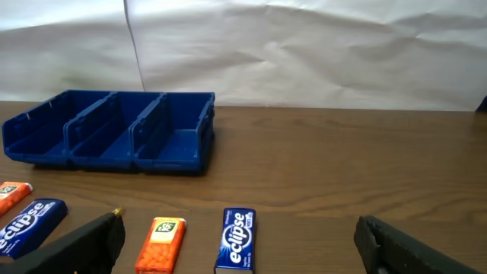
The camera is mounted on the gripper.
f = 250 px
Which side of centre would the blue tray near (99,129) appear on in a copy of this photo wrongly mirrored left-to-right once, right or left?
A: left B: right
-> B
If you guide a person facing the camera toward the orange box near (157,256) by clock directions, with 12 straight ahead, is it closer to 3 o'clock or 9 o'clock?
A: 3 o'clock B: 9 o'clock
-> A
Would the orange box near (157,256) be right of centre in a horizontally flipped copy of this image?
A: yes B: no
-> A
